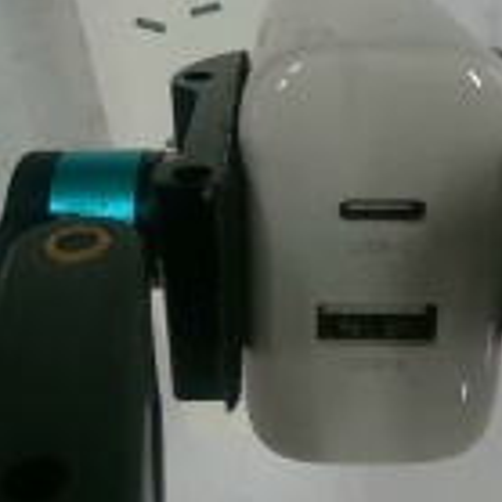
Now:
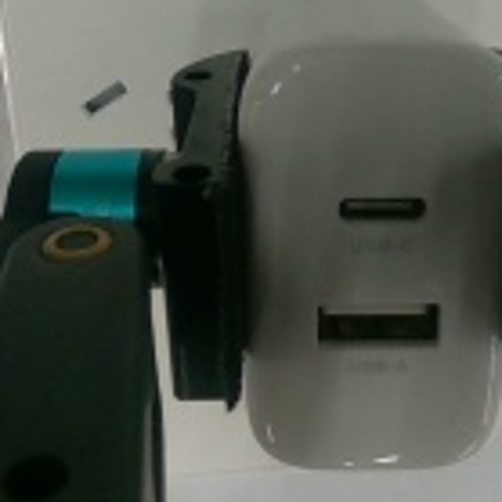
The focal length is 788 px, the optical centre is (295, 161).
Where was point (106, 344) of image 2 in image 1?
on the gripper
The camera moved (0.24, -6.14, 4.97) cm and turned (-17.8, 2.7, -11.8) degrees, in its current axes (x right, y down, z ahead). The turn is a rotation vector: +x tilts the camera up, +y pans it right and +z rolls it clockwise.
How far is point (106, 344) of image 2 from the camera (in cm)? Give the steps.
Same point in image 1: it moves with the camera, so can't triangulate
Depth ≈ 5.1 cm
